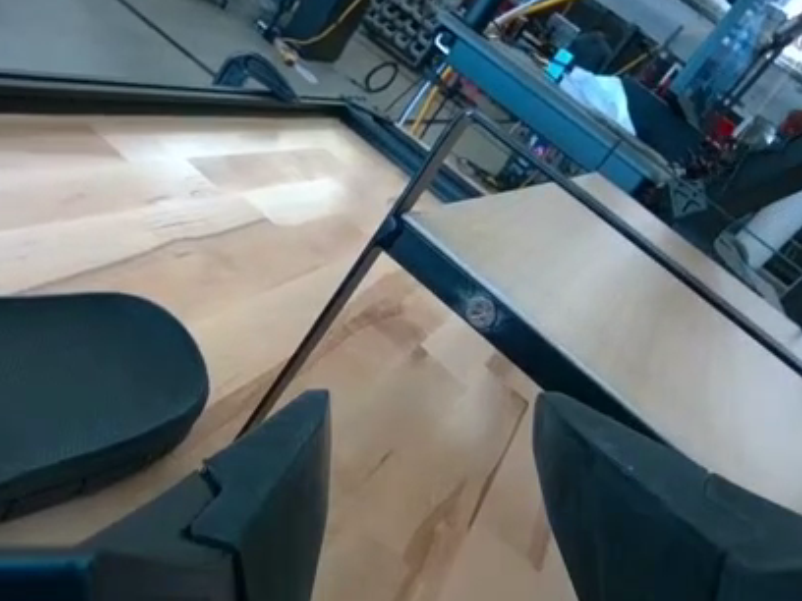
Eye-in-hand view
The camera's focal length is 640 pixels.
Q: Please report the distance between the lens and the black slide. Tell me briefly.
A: The estimated depth of the black slide from the camera is 19.7 cm.
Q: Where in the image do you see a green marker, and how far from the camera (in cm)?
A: I can't answer that: there isn't a green marker in the photo.
